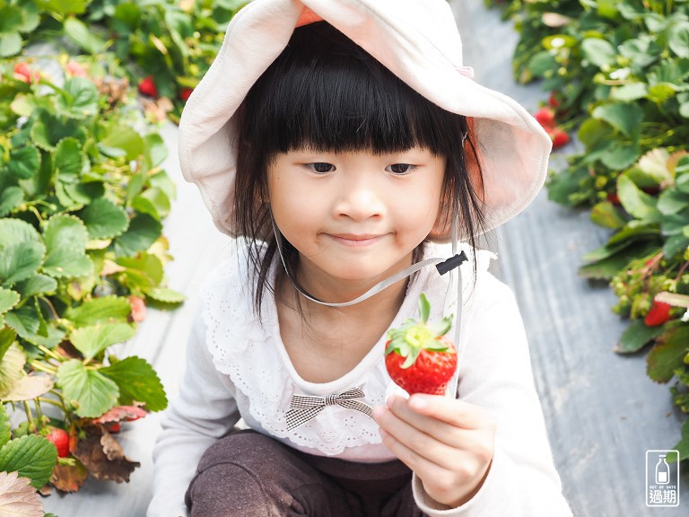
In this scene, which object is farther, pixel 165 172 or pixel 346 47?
pixel 165 172

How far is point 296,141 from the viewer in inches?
43.6

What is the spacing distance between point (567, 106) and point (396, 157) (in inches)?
71.6

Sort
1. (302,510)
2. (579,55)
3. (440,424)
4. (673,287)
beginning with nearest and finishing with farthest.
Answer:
(440,424) < (302,510) < (673,287) < (579,55)

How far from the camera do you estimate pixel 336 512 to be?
1423 millimetres

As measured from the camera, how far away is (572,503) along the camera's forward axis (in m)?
1.58

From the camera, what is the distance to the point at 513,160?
123cm

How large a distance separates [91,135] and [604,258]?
129 cm

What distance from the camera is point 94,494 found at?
153cm

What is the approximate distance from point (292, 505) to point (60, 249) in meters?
0.72

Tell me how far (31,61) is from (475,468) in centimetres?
192

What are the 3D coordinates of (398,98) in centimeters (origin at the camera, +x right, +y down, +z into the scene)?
(7, -20, 109)

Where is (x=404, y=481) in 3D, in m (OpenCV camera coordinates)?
(0.10, 0.37, 1.42)

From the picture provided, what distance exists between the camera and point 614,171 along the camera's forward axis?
7.43 feet

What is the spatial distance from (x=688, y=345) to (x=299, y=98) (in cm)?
93

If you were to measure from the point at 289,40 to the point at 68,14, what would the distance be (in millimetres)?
1845

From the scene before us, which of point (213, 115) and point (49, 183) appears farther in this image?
point (49, 183)

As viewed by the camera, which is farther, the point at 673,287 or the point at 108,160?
the point at 108,160

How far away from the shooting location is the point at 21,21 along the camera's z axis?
2.48 metres

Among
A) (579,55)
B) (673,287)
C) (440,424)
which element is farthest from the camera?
(579,55)

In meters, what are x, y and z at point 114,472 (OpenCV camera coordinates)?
(-0.41, 0.38, 1.53)

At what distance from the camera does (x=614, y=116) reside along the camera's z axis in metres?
2.23

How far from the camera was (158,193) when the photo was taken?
2217mm
